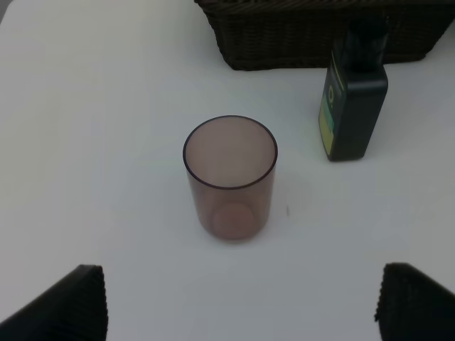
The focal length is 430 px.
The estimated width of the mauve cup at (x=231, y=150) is 6.0 centimetres.
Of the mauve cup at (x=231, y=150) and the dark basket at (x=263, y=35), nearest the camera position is the mauve cup.
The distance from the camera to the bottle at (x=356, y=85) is 34.2 centimetres.
